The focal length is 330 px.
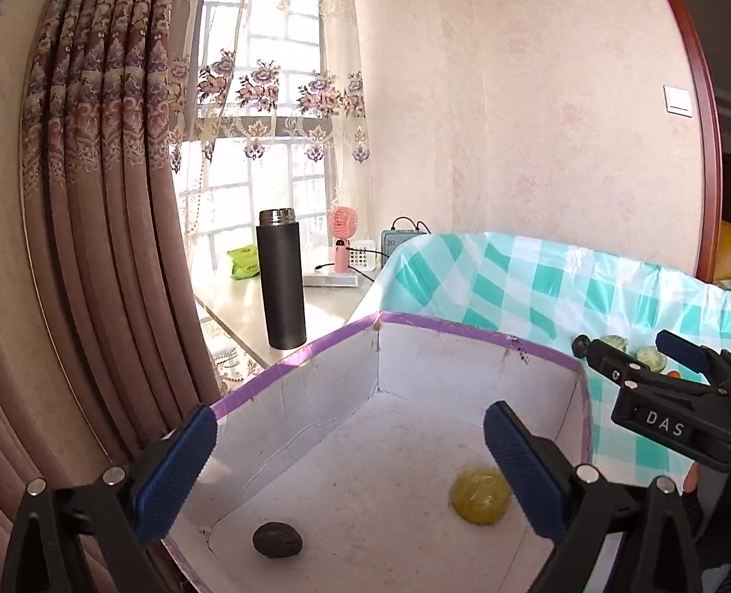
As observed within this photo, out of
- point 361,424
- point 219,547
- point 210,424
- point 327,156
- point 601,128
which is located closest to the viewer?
point 210,424

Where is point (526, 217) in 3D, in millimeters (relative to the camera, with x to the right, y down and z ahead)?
(551, -274, 998)

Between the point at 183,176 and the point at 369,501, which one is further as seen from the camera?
the point at 183,176

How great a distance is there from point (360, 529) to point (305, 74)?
1253mm

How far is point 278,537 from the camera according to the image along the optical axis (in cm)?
20.3

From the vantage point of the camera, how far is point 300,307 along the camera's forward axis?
19.70 inches

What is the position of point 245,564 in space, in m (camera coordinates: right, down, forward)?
(-0.099, 0.223, 0.190)

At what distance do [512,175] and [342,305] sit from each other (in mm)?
772

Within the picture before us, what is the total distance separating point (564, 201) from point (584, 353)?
2.080 ft

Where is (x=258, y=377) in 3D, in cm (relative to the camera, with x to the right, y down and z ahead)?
(-9.3, 6.9, 26.5)

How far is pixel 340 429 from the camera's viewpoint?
35.8cm

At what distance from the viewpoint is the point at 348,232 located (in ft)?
2.834

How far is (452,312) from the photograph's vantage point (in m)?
0.444

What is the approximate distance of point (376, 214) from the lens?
1197 mm

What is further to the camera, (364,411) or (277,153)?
(277,153)

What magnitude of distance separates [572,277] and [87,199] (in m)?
0.946

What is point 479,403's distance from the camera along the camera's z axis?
1.136ft

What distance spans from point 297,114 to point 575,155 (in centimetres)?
93.6

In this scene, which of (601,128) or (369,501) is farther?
(601,128)

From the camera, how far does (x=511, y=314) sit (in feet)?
1.595

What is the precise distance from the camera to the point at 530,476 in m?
0.071

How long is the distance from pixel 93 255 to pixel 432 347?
636 mm

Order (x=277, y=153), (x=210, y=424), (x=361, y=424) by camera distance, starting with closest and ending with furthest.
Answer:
1. (x=210, y=424)
2. (x=361, y=424)
3. (x=277, y=153)
